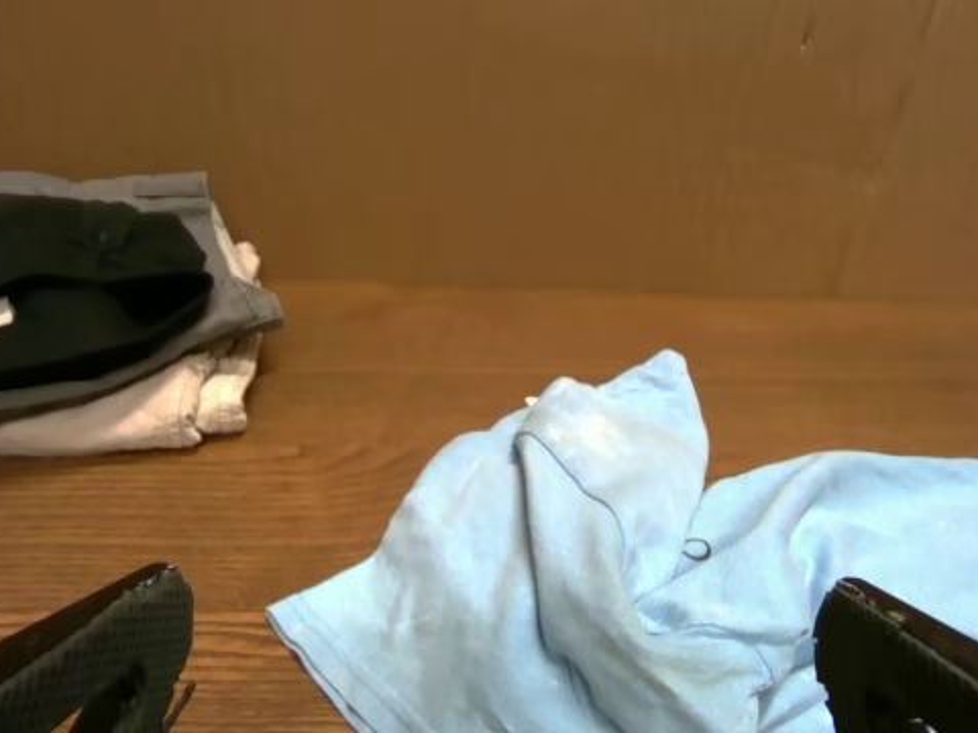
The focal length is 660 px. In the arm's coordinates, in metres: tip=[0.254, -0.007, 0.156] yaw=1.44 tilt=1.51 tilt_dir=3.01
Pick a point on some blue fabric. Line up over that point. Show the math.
Blue fabric: pixel (532, 613)
Spot straight below the gripper: below the picture
Error right in the picture ≈ 0.020 m
Error up in the picture ≈ 0.124 m
Picture right, in the arm's axes = (cos(yaw), sin(yaw)) = (cos(1.44), sin(1.44)) = (0.130, 0.991)
Picture up, in the arm's axes = (-sin(yaw), cos(yaw)) = (-0.991, 0.130)
Move = error right × picture right + error up × picture up = 0.020 × (0.130, 0.991) + 0.124 × (-0.991, 0.130) = (-0.120, 0.036) m
New position = tip + move = (0.254, -0.007) + (-0.120, 0.036) = (0.134, 0.029) m
Length of the move = √((-0.120)² + 0.036²) = 0.125 m
Lined up before moving (within 0.02 m)? 0.125 ≥ 0.02, so no
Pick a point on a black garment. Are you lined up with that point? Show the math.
Black garment: pixel (92, 263)
Spot straight below the gripper: below the picture
Error right in the picture ≈ -0.232 m
Error up in the picture ≈ 0.287 m
Picture right, in the arm's axes = (cos(yaw), sin(yaw)) = (cos(1.44), sin(1.44)) = (0.130, 0.991)
Picture up, in the arm's axes = (-sin(yaw), cos(yaw)) = (-0.991, 0.130)
Move = error right × picture right + error up × picture up = -0.232 × (0.130, 0.991) + 0.287 × (-0.991, 0.130) = (-0.315, -0.193) m
New position = tip + move = (0.254, -0.007) + (-0.315, -0.193) = (-0.061, -0.200) m
Length of the move = √((-0.315)² + (-0.193)²) = 0.369 m
Lined up (within 0.02 m)? 0.369 ≥ 0.02, so no
